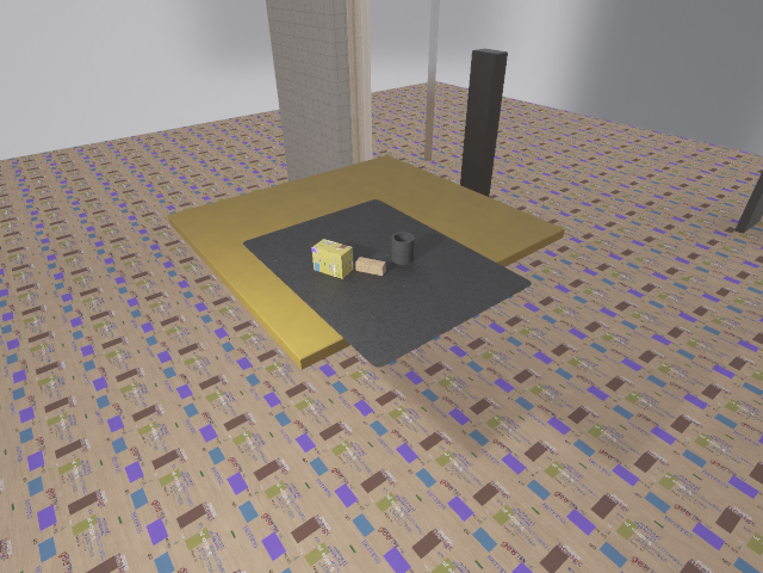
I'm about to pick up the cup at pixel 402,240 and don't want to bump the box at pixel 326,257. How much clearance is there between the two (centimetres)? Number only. 9.9
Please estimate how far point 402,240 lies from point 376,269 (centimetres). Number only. 11.3
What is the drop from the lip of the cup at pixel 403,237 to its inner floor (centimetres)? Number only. 5.7
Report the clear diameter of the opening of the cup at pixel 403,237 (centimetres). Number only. 4.4
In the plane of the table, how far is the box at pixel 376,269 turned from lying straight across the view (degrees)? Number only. 21
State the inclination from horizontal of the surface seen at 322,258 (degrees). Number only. 89
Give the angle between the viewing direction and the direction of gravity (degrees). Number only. 56
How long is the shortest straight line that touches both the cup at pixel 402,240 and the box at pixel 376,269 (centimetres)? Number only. 4.0
